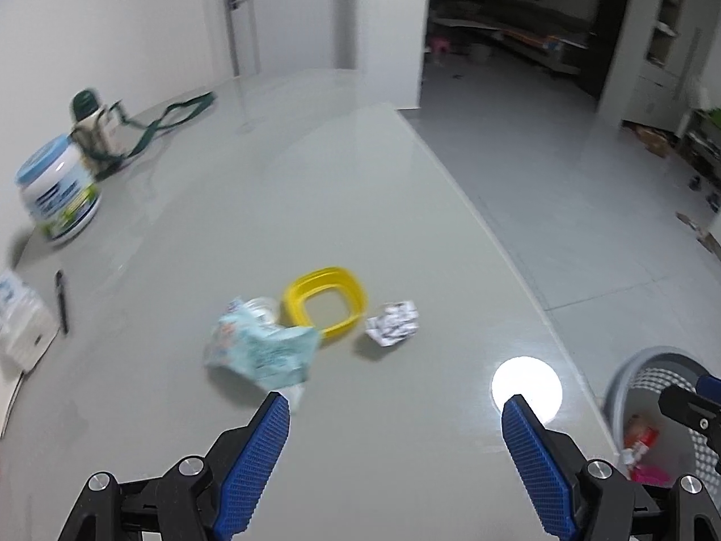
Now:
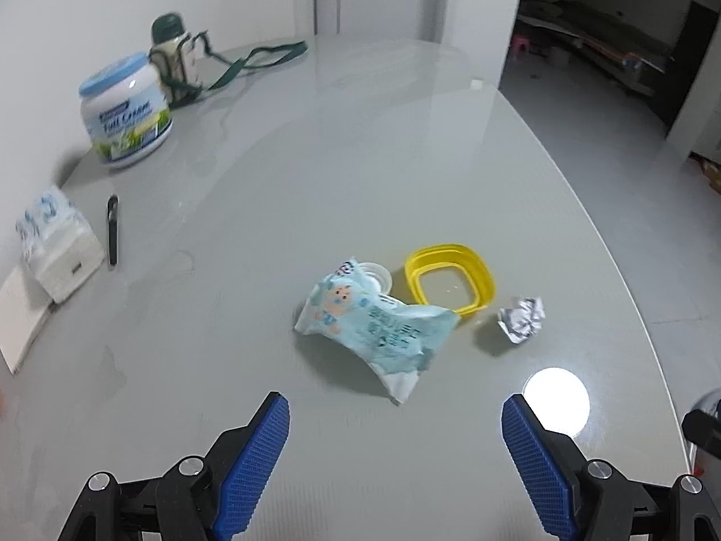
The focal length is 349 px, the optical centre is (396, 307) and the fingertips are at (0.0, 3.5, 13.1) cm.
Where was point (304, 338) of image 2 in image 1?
[214, 370]
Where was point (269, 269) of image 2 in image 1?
[185, 317]
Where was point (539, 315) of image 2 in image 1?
[410, 316]
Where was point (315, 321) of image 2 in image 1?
[213, 355]
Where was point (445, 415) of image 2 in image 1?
[332, 418]
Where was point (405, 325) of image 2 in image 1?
[278, 346]
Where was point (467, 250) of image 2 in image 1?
[341, 270]
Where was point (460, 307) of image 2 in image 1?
[339, 322]
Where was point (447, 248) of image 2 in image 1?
[324, 272]
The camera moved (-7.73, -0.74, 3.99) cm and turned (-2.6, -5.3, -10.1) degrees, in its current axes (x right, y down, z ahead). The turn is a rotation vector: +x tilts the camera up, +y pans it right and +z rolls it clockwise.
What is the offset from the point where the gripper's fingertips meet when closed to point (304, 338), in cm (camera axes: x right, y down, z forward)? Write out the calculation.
Match in image 1: (214, 370)
Lens distortion: too large to triangulate
Depth by eye ≈ 26.9 cm
Right of the camera ≈ -7.3 cm
Down from the camera ≈ 2.4 cm
Offset = (right, down, depth) - fingertips = (-7.3, 2.4, 26.9) - (0.0, 3.5, 13.1) = (-7.3, -1.1, 13.8) cm
Is that point where the fingertips would close? no
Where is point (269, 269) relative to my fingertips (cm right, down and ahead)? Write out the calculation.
Match in image 1: (185, 317)
Lens distortion: too large to triangulate
Depth by eye ≈ 30.2 cm
Right of the camera ≈ -11.6 cm
Down from the camera ≈ -3.4 cm
Offset = (right, down, depth) - fingertips = (-11.6, -3.4, 30.2) - (0.0, 3.5, 13.1) = (-11.6, -6.9, 17.1) cm
Is that point where the fingertips would close? no
